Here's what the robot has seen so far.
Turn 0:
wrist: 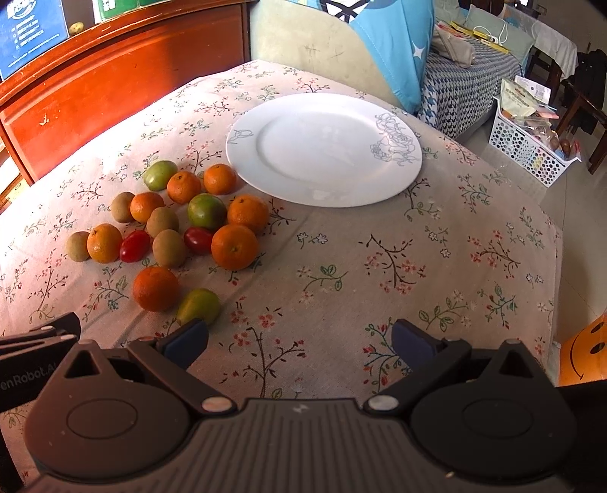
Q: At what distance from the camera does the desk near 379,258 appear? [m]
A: About 0.211 m
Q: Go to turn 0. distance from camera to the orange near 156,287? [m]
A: About 0.166 m
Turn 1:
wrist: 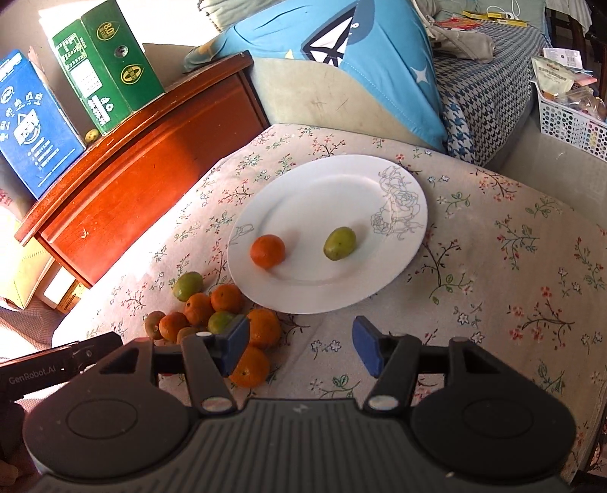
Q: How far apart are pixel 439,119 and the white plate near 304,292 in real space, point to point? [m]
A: About 0.264 m
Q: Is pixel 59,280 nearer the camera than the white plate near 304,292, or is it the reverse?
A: The white plate near 304,292
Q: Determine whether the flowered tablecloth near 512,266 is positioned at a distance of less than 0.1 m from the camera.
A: No
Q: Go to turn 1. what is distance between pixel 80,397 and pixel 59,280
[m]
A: About 0.596 m
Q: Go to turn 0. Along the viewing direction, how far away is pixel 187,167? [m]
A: About 0.271 m
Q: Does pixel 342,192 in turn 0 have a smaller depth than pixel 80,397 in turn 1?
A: No
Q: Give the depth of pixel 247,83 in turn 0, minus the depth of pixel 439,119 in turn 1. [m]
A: 0.095 m
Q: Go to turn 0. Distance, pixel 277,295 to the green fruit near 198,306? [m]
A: About 0.055 m
